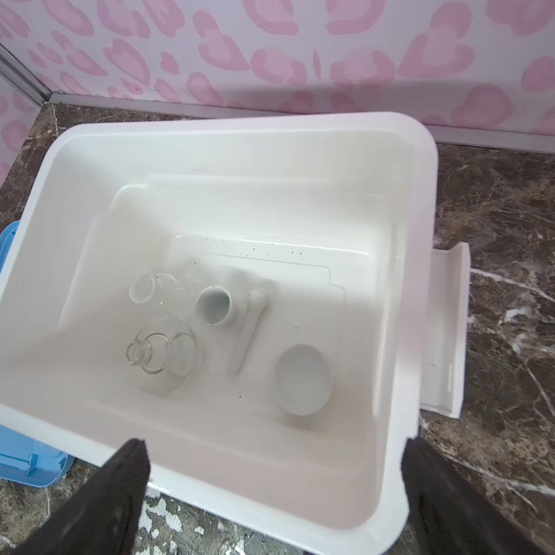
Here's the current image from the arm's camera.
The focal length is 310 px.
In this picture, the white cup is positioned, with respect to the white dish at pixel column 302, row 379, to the left.
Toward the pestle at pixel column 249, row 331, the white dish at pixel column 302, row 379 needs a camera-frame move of 5.7 centimetres to the left, 3.9 centimetres up and 4.3 centimetres forward.
